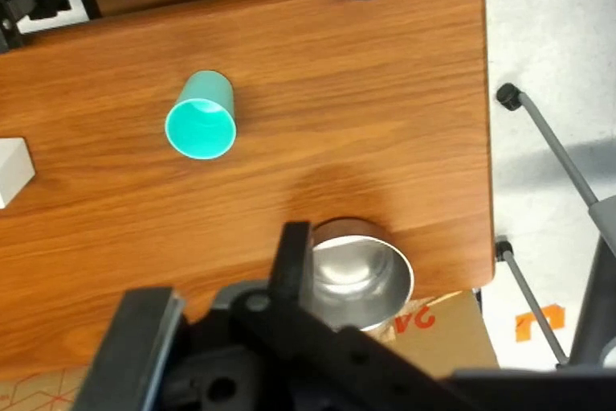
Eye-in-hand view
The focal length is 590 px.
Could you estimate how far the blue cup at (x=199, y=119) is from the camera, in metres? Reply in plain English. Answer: The blue cup at (x=199, y=119) sits 0.422 m from the camera.
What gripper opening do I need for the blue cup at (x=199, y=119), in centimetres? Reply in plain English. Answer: A gripper closing on the blue cup at (x=199, y=119) needs an opening of about 4.7 cm.
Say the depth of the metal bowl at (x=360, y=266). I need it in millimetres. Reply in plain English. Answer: The range from the camera to the metal bowl at (x=360, y=266) is 588 mm.
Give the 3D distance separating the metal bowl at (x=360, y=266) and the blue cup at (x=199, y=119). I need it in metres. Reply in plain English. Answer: A straight line from the metal bowl at (x=360, y=266) to the blue cup at (x=199, y=119) would be 0.238 m long.
